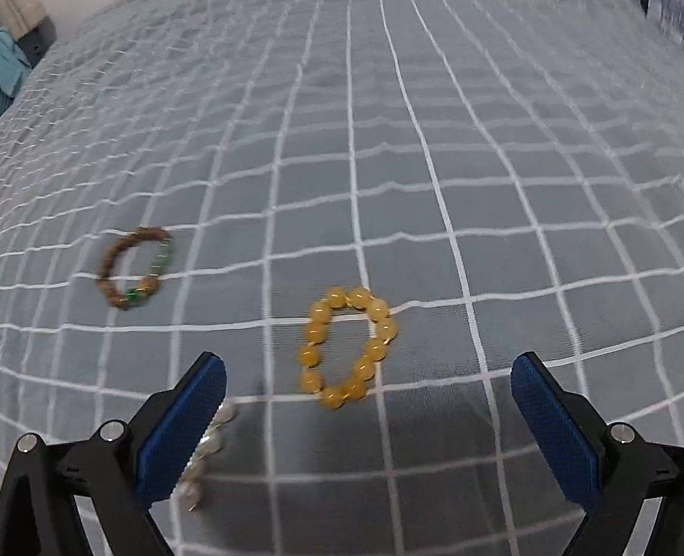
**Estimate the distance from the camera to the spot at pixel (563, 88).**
24.9 cm

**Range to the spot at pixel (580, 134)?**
20.9 cm

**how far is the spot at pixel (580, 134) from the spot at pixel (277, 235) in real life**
23.1 cm

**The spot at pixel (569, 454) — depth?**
6.6 cm

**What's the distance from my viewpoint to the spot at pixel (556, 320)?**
14.4 cm

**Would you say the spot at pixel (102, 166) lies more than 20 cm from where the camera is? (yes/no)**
Yes

